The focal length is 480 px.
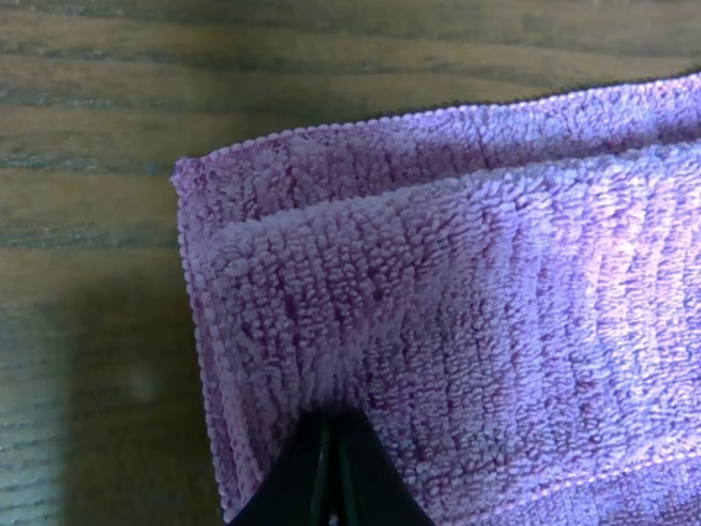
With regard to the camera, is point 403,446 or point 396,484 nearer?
point 396,484

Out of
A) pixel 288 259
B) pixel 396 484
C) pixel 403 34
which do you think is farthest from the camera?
pixel 403 34

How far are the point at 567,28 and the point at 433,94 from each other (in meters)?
0.043

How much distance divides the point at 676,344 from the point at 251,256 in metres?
0.094

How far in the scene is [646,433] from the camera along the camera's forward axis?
0.339ft

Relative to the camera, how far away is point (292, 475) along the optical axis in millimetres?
65

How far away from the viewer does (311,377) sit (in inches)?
3.45

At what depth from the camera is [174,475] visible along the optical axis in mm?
91

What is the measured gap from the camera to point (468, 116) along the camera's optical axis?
4.32 inches

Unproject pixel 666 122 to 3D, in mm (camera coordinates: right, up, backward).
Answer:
(79, 35, -121)

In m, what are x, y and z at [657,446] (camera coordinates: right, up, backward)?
(0.066, -0.040, -0.104)

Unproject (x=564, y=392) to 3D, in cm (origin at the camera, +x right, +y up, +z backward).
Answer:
(4.5, -2.7, -10.1)

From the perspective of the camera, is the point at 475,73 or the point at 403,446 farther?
the point at 475,73

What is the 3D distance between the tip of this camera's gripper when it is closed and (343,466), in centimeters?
2.6

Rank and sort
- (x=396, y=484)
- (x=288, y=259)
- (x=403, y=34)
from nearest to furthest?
(x=396, y=484) < (x=288, y=259) < (x=403, y=34)

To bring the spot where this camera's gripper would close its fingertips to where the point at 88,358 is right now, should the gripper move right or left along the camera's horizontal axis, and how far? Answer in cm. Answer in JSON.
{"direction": "left", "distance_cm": 4.6}

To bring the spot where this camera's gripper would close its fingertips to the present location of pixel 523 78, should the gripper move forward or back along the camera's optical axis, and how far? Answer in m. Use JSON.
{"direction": "forward", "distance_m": 0.023}

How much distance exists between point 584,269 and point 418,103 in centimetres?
5.2

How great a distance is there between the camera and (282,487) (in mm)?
62

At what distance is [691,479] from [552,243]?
6.4cm

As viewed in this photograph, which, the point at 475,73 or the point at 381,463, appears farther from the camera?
the point at 475,73

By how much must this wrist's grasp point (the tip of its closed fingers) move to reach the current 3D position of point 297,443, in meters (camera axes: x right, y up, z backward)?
(-0.004, 0.005, 0.019)

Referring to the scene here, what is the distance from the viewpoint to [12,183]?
0.088 m

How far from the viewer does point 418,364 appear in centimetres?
9.4

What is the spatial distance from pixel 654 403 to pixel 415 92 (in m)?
0.087

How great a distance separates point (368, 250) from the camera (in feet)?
0.296

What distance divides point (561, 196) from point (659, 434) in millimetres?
56
